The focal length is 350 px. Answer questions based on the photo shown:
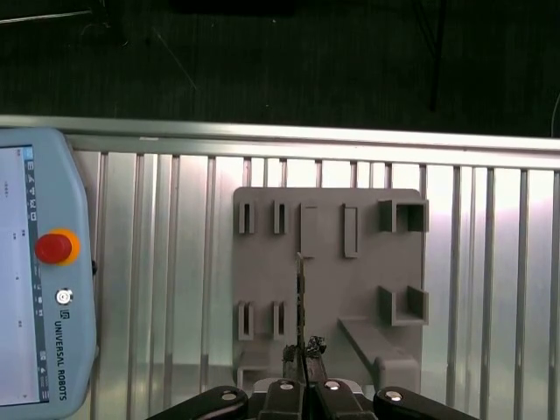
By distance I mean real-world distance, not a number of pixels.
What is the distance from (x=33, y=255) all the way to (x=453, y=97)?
125.3 centimetres

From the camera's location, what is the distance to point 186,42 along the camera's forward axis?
1.147 meters

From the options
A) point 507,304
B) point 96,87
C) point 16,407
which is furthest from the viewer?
point 96,87

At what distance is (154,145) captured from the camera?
37.8cm

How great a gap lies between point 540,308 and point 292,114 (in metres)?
0.915

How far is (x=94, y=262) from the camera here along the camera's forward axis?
0.373 meters

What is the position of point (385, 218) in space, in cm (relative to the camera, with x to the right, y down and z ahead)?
(11.0, 0.5, 36.2)

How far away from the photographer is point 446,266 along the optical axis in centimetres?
38.6

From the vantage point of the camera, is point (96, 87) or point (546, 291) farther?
point (96, 87)

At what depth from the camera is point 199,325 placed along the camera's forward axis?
14.92 inches

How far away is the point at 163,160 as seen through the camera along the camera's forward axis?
37.8cm

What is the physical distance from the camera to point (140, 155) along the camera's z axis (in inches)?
14.93

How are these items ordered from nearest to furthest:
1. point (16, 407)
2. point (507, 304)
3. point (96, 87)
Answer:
point (16, 407) → point (507, 304) → point (96, 87)

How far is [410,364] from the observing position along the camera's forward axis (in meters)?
0.243

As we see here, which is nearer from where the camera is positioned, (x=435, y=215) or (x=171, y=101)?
(x=435, y=215)

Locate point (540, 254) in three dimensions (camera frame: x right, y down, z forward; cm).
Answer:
(29.6, 4.6, 38.9)

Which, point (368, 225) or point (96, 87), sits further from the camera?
point (96, 87)

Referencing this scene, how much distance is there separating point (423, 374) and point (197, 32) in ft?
3.864

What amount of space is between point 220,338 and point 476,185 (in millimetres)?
333

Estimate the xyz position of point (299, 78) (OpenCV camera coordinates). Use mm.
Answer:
(66, -452, 1154)

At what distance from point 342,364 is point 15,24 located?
1445mm

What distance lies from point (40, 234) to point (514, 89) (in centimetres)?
140.5

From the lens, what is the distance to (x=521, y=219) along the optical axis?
38.9 centimetres
